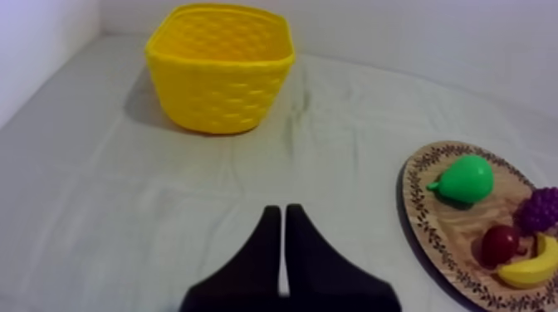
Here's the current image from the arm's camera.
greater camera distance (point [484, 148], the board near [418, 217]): Point [484, 148].
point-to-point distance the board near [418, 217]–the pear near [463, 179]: 0.09 m.
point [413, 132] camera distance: 0.51 m.
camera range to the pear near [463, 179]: 0.38 m.
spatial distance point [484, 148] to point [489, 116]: 0.17 m.
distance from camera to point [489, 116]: 0.62 m.
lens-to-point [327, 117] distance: 0.51 m.
